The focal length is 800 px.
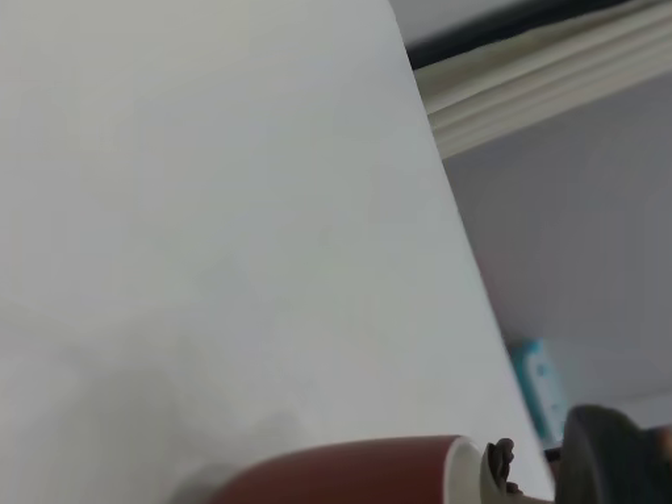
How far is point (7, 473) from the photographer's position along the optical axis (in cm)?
19.6

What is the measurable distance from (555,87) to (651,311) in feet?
1.464

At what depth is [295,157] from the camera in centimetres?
43.0

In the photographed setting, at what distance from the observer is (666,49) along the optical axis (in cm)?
109.6

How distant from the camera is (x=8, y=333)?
21.1 cm

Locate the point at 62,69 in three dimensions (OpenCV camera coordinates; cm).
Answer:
(-8.9, -5.9, 26.7)

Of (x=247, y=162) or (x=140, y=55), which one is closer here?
(x=140, y=55)

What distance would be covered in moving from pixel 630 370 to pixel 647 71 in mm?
528

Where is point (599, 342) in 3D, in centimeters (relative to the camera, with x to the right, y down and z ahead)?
(45.4, 15.7, 139.0)

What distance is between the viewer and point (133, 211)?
0.279m

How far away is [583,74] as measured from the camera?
111.4 cm

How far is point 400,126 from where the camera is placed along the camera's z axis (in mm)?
648

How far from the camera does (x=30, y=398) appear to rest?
0.690 feet

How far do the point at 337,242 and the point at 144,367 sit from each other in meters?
0.204

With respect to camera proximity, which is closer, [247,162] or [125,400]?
[125,400]

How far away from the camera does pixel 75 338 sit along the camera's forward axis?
23.3 centimetres

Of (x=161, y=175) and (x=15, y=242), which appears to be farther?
(x=161, y=175)

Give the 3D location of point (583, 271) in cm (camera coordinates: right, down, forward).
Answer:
(41.6, 3.4, 135.9)

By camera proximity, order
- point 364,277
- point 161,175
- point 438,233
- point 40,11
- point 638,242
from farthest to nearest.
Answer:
1. point 638,242
2. point 438,233
3. point 364,277
4. point 161,175
5. point 40,11

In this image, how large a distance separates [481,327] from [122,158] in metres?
0.467

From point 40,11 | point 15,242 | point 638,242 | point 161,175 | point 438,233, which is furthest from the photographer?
point 638,242

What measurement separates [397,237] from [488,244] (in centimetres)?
87.1

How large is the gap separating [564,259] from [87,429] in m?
1.226
